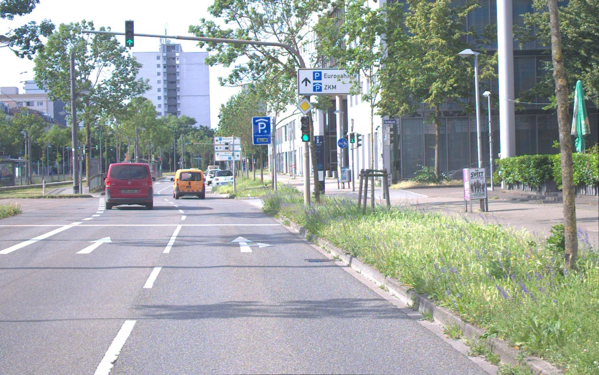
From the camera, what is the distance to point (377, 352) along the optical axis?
9065 mm

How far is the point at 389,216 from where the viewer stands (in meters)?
22.8

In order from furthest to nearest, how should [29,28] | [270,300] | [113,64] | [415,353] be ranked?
[113,64] → [29,28] → [270,300] → [415,353]

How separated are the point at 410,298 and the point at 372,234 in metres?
7.41

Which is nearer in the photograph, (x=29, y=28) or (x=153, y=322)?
(x=153, y=322)

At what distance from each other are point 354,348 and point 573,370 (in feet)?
8.21

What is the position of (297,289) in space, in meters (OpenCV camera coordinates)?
(-0.01, 1.37, 13.92)

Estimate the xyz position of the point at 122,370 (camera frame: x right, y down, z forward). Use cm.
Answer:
(-135, 143, 826)

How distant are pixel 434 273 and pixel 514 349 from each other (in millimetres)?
4814

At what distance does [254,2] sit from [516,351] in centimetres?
3008

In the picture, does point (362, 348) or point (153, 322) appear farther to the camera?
point (153, 322)

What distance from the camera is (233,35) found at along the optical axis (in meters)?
38.0

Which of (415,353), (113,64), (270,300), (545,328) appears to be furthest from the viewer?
(113,64)

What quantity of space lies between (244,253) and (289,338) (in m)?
10.2

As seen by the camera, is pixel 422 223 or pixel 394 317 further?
pixel 422 223

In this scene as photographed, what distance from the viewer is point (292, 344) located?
9504mm

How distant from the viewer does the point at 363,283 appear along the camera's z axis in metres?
14.8

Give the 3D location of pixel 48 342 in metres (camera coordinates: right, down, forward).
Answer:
(-2.24, 1.42, 9.62)

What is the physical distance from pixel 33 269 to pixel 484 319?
942cm

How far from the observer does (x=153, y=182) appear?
41.8 metres

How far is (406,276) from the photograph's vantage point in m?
13.4

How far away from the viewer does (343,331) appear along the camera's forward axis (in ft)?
33.8

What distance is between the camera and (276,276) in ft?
51.3
